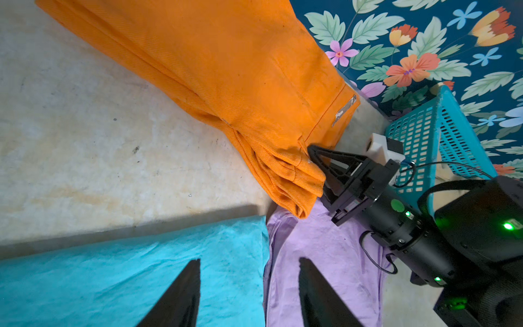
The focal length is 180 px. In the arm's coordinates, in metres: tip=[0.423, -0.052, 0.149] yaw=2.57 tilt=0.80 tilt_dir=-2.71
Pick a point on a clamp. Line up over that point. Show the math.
Clamp: at (315, 161)
Spot straight below the gripper: (203, 232)
Offset right in the picture ≈ 0.139 m
Offset up in the picture ≈ 0.079 m
Picture right, in the arm's axes = (cos(yaw), sin(yaw)) = (cos(2.57), sin(2.57)) = (-0.841, 0.541)
Picture up, in the arm's axes = (-sin(yaw), cos(yaw)) = (-0.541, -0.841)
Move = offset right × picture right + offset up × picture up = 0.139 × (-0.841, 0.541) + 0.079 × (-0.541, -0.841) = (-0.160, 0.009) m
New position = tip + move = (0.423, -0.052) + (-0.160, 0.009) = (0.263, -0.043) m
Length of the move = √((-0.160)² + 0.009²) = 0.160 m
Lined up to begin with (within 0.02 m)? 0.160 ≥ 0.02, so no
